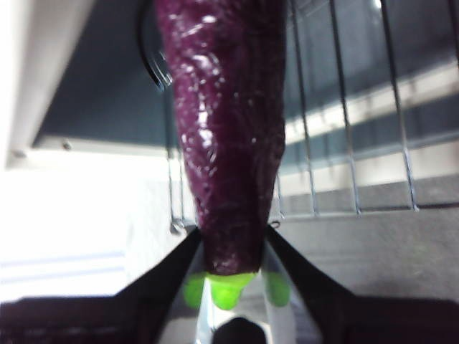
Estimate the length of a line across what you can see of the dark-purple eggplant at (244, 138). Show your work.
Actual size ≈ 3.4 cm
Edges: (178, 138), (284, 138)
Size in pixels = 284 − 178 = 106 px
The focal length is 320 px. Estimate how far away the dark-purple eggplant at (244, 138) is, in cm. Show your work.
Depth = focal length × actual size / size in pixels = 320 × 3.4 / 106 = 10.3 cm
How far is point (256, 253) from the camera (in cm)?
11.5
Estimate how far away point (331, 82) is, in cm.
23.6
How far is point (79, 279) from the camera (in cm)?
109.7
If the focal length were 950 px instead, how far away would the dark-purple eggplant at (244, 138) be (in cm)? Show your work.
Depth = focal length × actual size / size in pixels = 950 × 3.4 / 106 = 30.5 cm
